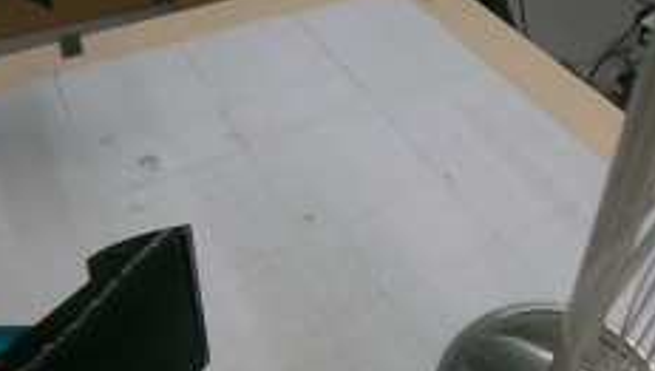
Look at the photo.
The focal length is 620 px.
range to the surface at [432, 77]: 61.1cm
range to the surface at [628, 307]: 39.3cm
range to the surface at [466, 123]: 55.5cm
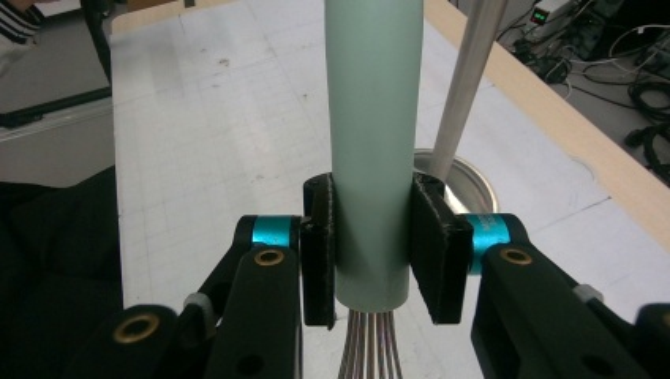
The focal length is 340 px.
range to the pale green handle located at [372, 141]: 7.3cm
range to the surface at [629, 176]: 37.7cm
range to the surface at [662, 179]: 97.2cm
